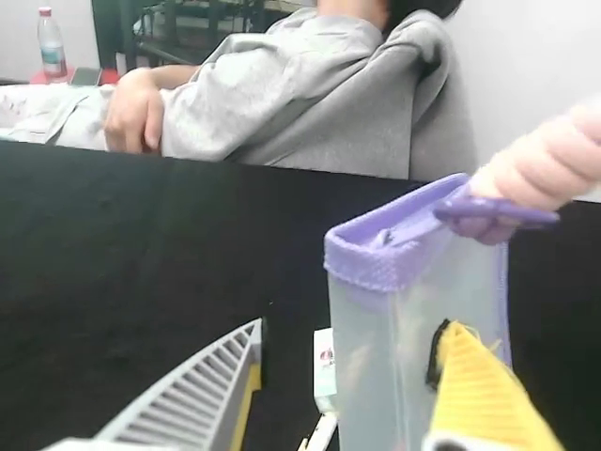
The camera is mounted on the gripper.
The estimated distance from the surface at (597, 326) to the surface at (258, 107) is 16.6 inches.
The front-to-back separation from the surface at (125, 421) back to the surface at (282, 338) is 9.7 inches.
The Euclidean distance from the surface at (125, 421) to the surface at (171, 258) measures 11.8 inches.
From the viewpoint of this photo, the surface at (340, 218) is 17.5 inches away.
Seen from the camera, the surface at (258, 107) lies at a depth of 21.4 inches.
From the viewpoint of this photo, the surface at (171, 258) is 14.6 inches away.
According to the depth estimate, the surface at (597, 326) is 14.4 inches from the camera.
